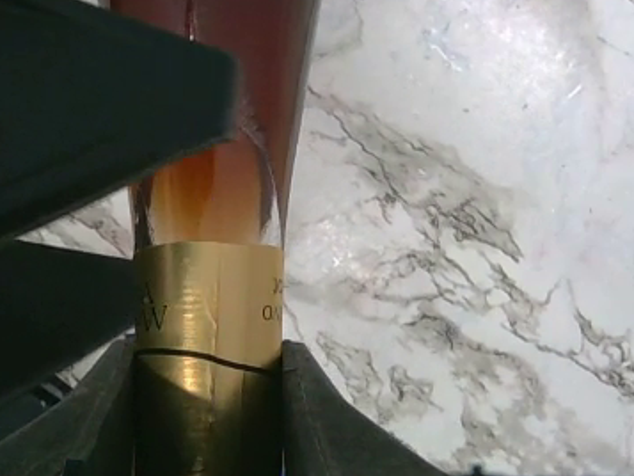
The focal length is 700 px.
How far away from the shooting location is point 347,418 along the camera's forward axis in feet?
0.318

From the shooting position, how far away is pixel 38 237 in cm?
32.5

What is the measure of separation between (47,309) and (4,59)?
0.326ft

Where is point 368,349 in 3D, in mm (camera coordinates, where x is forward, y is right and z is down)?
(349, 25, 55)

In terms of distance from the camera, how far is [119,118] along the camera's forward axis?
89 millimetres

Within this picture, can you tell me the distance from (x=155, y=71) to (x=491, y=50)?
0.753 feet

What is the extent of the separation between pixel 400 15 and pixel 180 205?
0.196 meters

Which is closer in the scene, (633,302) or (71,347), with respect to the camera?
(71,347)

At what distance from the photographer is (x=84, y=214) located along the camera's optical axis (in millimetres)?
322

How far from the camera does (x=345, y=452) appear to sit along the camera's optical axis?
0.084 meters

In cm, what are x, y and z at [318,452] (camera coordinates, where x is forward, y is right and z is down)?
(8.5, 0.0, 2.6)

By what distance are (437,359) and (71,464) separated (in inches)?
11.35

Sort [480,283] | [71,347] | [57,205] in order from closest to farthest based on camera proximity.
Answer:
[57,205] → [71,347] → [480,283]

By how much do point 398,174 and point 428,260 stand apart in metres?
0.044

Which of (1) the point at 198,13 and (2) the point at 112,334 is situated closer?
(1) the point at 198,13

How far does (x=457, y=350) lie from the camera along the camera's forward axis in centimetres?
34.9

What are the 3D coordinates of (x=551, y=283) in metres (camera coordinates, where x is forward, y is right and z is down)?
(0.335, 0.108, 0.021)

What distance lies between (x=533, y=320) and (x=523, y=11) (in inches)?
5.59

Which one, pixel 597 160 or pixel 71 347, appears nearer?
pixel 71 347

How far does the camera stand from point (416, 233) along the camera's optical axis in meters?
0.326

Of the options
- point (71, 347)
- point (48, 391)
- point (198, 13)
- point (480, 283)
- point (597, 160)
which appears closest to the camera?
point (198, 13)

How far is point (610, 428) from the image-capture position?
1.202 ft

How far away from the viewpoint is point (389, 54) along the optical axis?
296 millimetres
